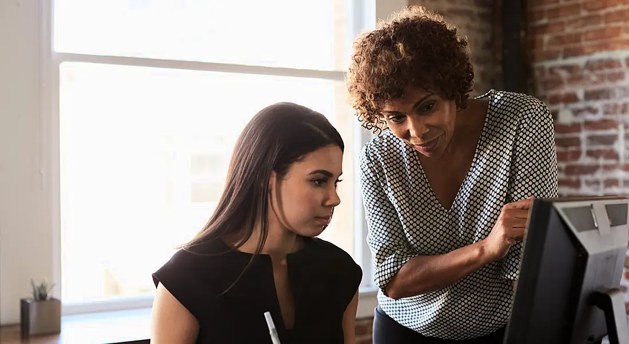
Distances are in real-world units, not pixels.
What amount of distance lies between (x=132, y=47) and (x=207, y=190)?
71cm

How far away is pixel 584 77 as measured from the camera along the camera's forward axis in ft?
12.1

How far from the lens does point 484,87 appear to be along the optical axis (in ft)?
13.5

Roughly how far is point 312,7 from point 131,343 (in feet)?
6.15

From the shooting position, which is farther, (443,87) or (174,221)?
(174,221)

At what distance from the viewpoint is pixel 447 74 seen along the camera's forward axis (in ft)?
5.85

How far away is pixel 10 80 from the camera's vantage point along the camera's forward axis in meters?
2.85

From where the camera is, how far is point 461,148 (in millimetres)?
1986

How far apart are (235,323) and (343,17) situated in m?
2.37

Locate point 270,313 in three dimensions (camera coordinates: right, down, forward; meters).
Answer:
(-0.10, 0.31, 1.64)

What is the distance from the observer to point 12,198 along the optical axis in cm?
285

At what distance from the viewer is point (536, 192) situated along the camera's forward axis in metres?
1.83

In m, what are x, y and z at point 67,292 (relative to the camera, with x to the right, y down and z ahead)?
(-1.01, 0.49, 3.07)

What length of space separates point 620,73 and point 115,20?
230 cm

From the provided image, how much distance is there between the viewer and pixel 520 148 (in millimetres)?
1860

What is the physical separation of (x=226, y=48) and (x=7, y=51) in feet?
3.16

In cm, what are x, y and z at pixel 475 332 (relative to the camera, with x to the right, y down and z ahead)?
(42, 42, 195)

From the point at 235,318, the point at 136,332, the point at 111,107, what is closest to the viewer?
the point at 235,318

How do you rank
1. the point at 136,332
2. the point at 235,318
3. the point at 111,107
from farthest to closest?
the point at 111,107 → the point at 136,332 → the point at 235,318

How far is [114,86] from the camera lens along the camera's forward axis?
3182mm

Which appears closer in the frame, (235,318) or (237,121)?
(235,318)

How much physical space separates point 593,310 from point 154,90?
2.42m

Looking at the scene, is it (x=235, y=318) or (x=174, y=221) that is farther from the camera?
(x=174, y=221)
